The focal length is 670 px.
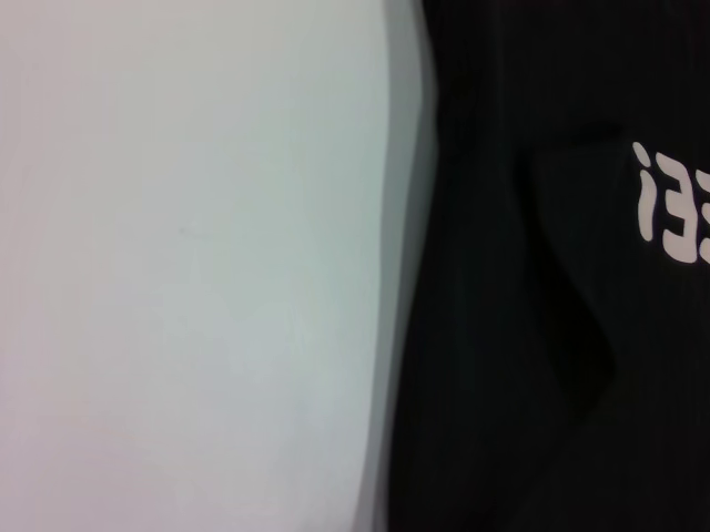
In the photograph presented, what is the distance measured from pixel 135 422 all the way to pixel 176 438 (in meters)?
0.011

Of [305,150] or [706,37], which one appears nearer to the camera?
[305,150]

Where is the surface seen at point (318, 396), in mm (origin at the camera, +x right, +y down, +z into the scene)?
(-8, 36, 192)

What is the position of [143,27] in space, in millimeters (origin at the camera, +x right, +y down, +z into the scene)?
(-54, -64, 180)

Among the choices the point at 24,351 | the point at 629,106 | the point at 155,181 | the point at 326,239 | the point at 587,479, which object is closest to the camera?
the point at 24,351

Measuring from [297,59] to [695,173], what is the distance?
24.9 centimetres

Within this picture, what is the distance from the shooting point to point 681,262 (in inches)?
12.97

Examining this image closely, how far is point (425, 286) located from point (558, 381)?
6.7cm

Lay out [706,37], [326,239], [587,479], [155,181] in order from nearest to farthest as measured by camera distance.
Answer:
[155,181], [326,239], [587,479], [706,37]

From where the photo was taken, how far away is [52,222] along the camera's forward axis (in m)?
0.156

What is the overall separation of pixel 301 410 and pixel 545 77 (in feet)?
0.594

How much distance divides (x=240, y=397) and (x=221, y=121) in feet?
0.250

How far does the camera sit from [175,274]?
0.172 metres

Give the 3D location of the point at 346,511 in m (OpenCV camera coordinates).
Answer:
(0.000, 0.068, 0.190)

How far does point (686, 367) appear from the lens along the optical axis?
313 mm

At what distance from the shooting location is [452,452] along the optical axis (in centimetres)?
21.4

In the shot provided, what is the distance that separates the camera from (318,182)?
20.6 cm

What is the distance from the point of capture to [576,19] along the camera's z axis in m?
0.310

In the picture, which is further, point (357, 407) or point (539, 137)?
point (539, 137)

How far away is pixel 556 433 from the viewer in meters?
0.242

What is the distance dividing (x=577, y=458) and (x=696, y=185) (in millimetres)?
184

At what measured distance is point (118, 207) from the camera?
16.6 centimetres

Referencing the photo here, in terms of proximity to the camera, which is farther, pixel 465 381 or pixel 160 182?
pixel 465 381
